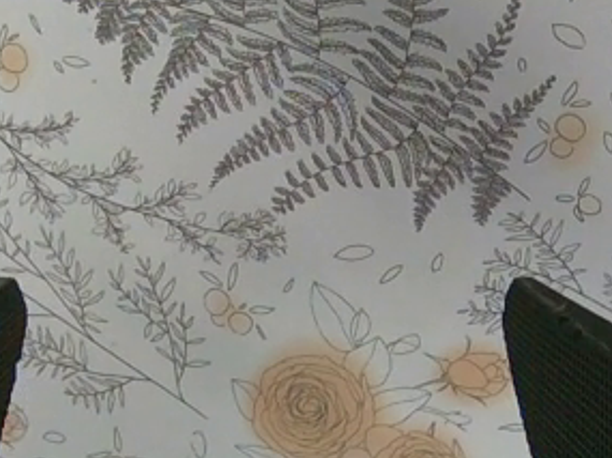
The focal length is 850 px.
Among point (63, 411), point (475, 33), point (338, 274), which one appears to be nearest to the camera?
point (475, 33)

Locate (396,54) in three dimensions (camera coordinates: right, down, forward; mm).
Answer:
(27, -52, 254)

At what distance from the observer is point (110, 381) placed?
29.8 cm

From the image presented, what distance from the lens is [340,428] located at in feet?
0.95

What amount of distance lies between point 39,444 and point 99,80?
0.450 ft

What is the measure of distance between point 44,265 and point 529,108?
16.9 centimetres

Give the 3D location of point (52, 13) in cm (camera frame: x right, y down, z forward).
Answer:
(-8.2, -6.9, 26.6)

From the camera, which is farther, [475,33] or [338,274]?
[338,274]

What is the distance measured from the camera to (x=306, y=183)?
0.881 ft

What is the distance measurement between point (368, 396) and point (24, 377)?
12.4 centimetres

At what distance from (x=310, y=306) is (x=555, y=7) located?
119 mm

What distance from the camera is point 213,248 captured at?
279 millimetres

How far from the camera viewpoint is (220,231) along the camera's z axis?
10.92 inches

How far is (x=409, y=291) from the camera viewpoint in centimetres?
27.3

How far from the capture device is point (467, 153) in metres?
0.26

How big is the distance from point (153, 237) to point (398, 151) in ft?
0.28

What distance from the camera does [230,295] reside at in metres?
0.28

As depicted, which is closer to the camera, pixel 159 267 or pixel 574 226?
pixel 574 226

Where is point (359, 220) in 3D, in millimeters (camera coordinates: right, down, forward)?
(17, -3, 269)

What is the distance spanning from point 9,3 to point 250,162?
0.09m

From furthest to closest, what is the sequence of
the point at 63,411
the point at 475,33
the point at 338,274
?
the point at 63,411 > the point at 338,274 > the point at 475,33

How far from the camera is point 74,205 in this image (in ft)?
0.93

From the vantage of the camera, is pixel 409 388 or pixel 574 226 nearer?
pixel 574 226
